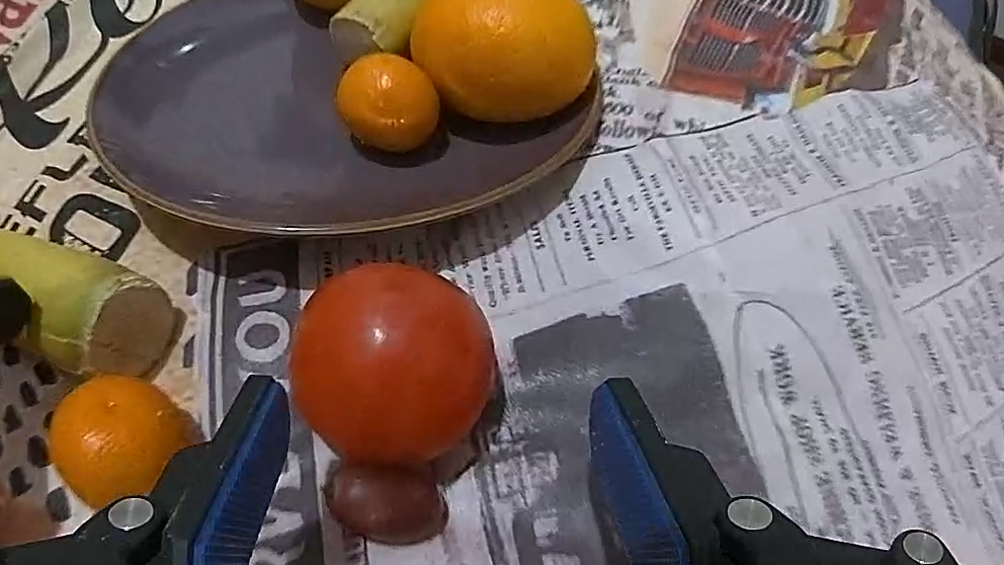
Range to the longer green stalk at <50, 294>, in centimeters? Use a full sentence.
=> In camera coordinates, the longer green stalk at <50, 294> has a depth of 15.1 cm.
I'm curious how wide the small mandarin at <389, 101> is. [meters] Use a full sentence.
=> The width of the small mandarin at <389, 101> is 0.030 m.
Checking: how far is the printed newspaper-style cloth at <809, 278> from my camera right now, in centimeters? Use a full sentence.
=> The printed newspaper-style cloth at <809, 278> lies at roughly 17.0 cm from the camera.
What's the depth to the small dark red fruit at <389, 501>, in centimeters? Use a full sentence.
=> From where the picture was taken, the small dark red fruit at <389, 501> is about 13.6 cm away.
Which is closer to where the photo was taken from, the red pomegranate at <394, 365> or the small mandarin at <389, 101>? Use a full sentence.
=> In the depth comparison of the red pomegranate at <394, 365> and the small mandarin at <389, 101>, the closer one is the red pomegranate.
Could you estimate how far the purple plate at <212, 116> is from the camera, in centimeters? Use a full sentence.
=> In camera coordinates, the purple plate at <212, 116> has a depth of 22.7 cm.
